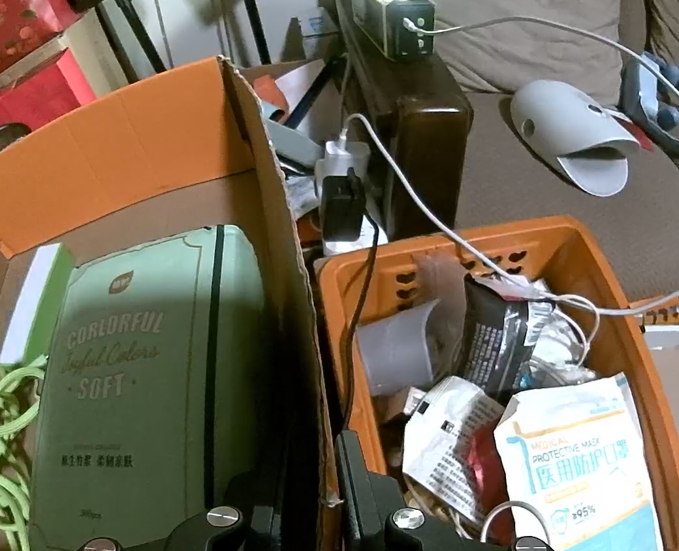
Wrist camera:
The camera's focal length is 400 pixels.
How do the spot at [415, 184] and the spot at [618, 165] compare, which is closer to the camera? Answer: the spot at [415, 184]
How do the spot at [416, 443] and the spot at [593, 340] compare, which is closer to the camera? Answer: the spot at [416, 443]
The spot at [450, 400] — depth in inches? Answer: around 9.8 inches
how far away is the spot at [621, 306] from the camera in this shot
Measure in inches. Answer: around 10.3 inches
